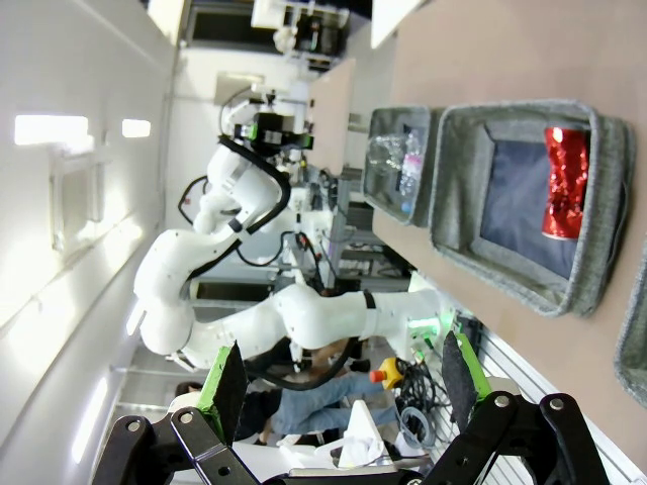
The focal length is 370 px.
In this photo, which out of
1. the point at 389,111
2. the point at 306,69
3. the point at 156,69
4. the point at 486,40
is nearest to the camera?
the point at 486,40

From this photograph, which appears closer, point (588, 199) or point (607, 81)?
point (588, 199)

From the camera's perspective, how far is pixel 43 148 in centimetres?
191.4

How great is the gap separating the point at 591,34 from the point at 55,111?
2.888 m

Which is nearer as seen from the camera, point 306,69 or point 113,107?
point 113,107

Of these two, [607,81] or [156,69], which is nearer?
[607,81]

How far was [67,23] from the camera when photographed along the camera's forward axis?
1.861 m

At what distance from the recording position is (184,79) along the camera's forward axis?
5.213 metres

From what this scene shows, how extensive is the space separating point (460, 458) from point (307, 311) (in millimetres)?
748

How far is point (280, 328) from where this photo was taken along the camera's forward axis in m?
0.863

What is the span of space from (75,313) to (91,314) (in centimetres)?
37.8

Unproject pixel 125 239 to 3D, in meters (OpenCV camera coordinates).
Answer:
(-2.131, -0.124, 3.665)

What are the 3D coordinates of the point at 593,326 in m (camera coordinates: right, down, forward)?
(0.304, 0.084, 0.327)

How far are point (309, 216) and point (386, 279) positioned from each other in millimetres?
592

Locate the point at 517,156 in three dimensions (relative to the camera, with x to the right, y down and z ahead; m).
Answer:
(0.278, -0.135, 0.463)

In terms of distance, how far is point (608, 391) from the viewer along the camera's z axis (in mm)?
291

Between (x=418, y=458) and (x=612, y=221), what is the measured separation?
0.879 m

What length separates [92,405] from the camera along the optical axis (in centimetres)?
257.9

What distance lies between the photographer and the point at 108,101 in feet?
9.608

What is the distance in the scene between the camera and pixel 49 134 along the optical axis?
1.954 m

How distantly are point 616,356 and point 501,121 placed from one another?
36.9 centimetres

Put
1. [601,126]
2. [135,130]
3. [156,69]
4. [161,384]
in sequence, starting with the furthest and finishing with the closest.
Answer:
[156,69], [135,130], [161,384], [601,126]

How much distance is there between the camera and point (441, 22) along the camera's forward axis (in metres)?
0.655
